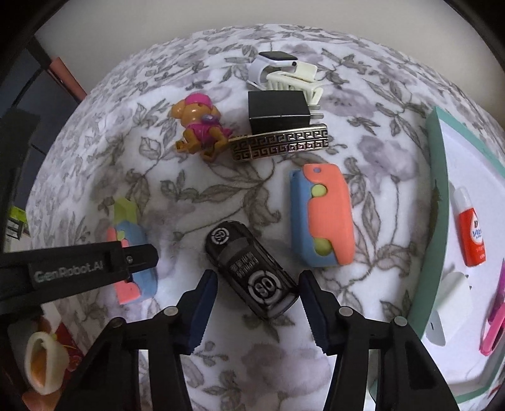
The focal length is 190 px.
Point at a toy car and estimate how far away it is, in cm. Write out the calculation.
Pixel: (250, 268)
Edge pixels: (231, 286), (268, 253)
Span in the image = sqrt((268 - 231)^2 + (286 - 253)^2) = 50 px
True span: about 3.1 cm
Distance from the camera = focal length * true span / span in the image = 190 * 3.1 / 50 = 11.8 cm
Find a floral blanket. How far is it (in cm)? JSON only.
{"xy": [221, 177], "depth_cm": 15.9}
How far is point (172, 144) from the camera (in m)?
0.182
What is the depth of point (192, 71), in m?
0.230
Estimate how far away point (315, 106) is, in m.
0.154
